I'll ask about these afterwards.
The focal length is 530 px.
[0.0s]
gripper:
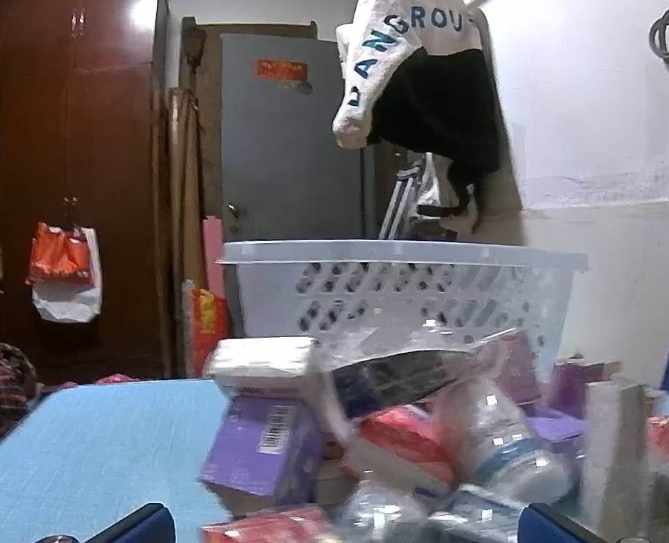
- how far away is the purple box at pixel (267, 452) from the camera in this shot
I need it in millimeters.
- 214 millimetres, roughly.
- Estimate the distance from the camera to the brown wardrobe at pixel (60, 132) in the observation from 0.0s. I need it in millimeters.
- Close to 2240 millimetres.
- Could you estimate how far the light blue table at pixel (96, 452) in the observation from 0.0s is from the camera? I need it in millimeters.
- The depth is 311 millimetres.
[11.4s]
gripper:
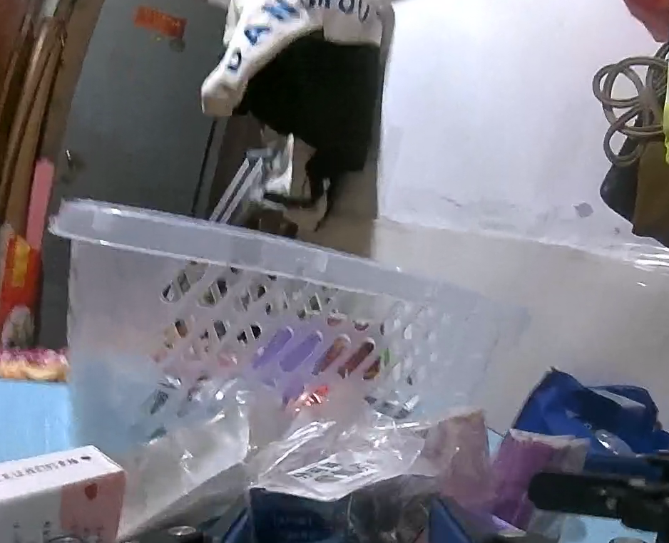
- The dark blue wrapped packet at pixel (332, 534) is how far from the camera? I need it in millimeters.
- Looks like 119 millimetres.
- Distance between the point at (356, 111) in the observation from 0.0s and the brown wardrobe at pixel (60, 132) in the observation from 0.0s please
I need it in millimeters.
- Just about 1643 millimetres.
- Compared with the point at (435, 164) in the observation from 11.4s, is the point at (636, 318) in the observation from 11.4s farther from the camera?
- no
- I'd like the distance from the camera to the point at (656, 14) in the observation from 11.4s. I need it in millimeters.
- Roughly 625 millimetres from the viewpoint.
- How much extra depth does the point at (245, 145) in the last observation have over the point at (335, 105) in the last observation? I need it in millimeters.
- 1096 millimetres behind.
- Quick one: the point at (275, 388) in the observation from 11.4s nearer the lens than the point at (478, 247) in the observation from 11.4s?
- yes
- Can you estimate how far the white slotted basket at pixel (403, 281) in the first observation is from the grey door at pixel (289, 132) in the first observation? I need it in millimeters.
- They're about 2588 millimetres apart.
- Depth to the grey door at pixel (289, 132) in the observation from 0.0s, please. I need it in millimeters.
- Roughly 2812 millimetres.
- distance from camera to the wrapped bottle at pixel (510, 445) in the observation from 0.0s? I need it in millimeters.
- Somewhere near 217 millimetres.
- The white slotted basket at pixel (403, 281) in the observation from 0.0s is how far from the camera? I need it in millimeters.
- Looks like 358 millimetres.
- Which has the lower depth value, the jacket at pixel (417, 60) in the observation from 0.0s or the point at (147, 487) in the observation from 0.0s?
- The closer one is the point at (147, 487) in the observation from 0.0s.
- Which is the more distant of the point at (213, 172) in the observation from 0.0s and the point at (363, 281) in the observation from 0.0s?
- The point at (213, 172) in the observation from 0.0s is the more distant one.
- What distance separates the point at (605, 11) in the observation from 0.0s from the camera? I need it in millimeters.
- Approximately 985 millimetres.
